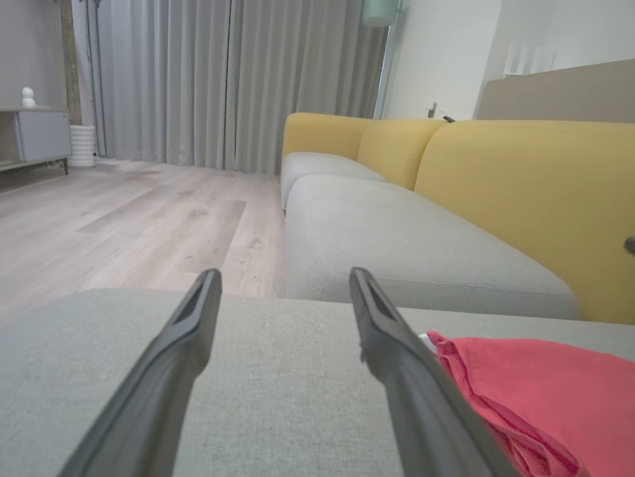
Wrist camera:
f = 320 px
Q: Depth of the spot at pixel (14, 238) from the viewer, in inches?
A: Its depth is about 47.6 inches.
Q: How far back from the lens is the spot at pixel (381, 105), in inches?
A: 129.8 inches from the camera.
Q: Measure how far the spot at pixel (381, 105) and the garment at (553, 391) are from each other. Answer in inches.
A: I get 133.9 inches.
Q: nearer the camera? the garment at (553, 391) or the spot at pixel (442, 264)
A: Closer: the garment at (553, 391)
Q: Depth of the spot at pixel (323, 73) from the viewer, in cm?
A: It's roughly 331.8 centimeters from the lens.
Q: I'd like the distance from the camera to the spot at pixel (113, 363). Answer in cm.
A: Roughly 25.4 centimeters from the viewpoint.
